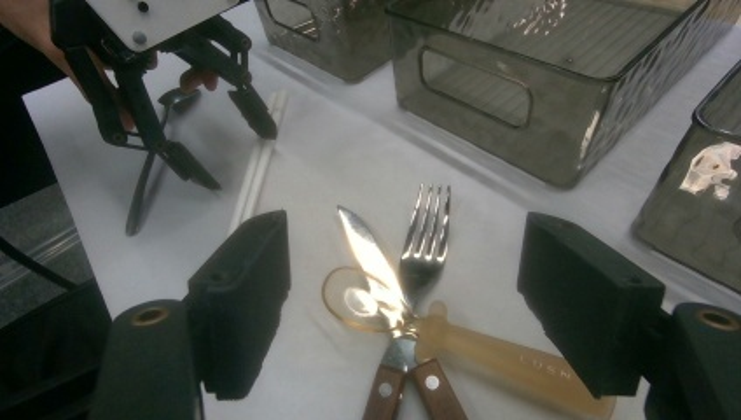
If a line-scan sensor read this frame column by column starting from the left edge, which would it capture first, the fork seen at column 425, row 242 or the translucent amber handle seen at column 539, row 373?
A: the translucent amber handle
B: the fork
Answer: B
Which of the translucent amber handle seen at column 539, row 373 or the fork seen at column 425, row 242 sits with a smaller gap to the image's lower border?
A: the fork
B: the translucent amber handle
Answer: B
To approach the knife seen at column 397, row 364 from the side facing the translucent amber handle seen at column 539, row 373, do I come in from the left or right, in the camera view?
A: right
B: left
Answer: A
